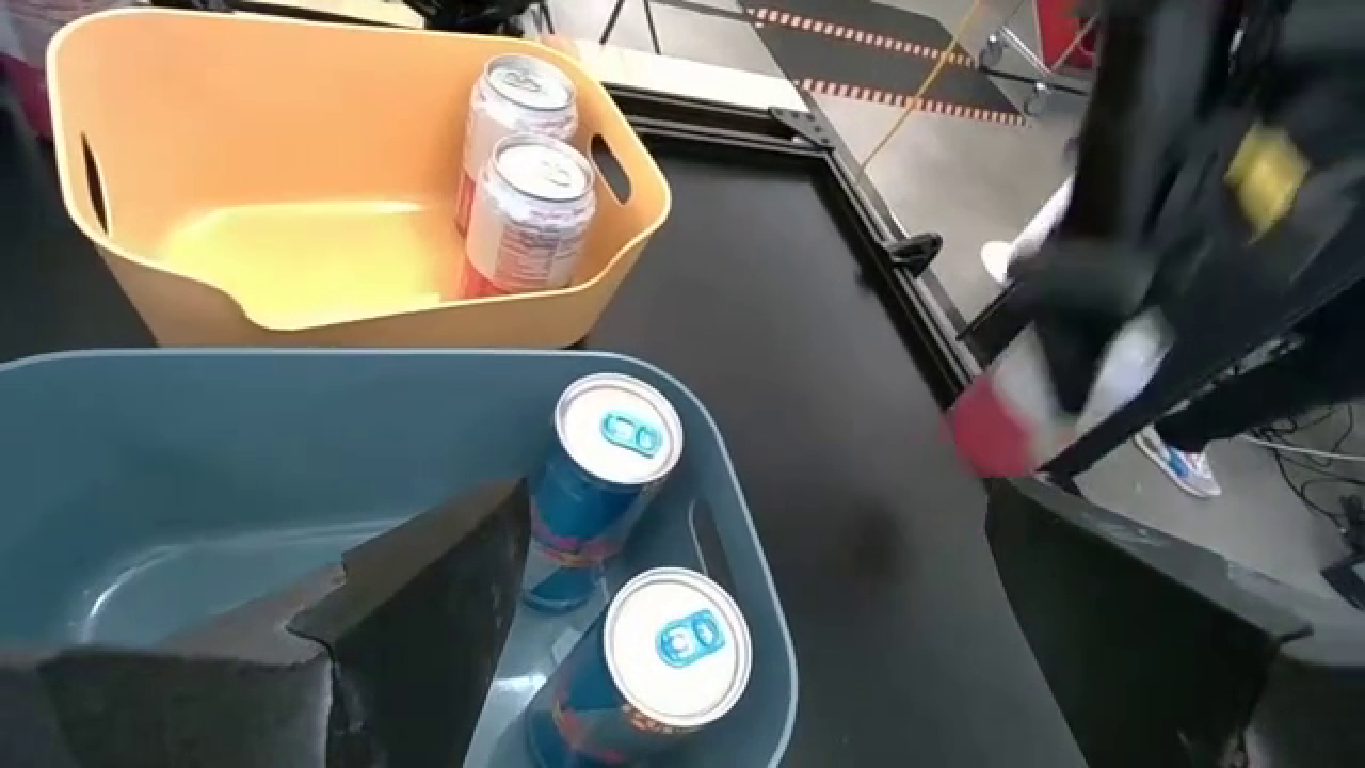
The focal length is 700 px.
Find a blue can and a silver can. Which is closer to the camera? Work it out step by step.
Blue can: pixel (608, 466), depth ~ 26.4 cm
Silver can: pixel (534, 195), depth ~ 35.9 cm
Comparison: 26.4 < 35.9
Answer: blue can
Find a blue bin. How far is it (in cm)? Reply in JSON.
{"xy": [210, 468], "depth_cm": 28.5}
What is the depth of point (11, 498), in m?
0.24
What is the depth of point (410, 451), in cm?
31.7
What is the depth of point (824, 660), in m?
0.40
